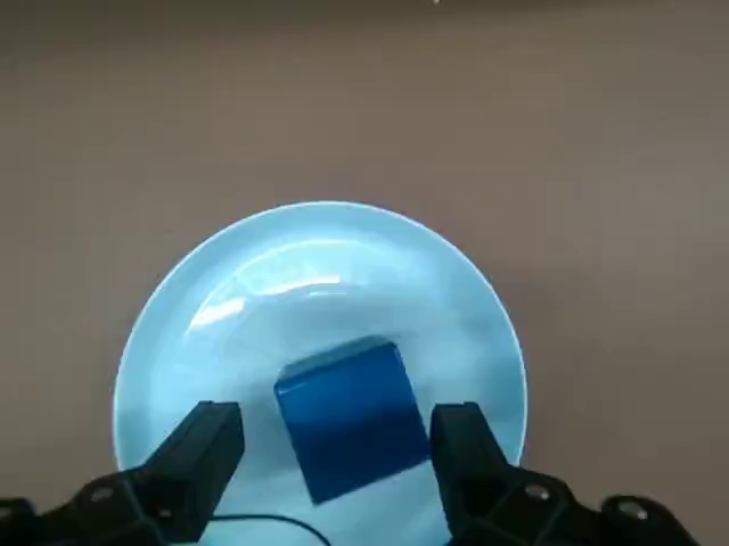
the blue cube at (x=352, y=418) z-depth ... 17.3cm
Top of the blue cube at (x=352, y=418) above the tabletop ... 4.3cm
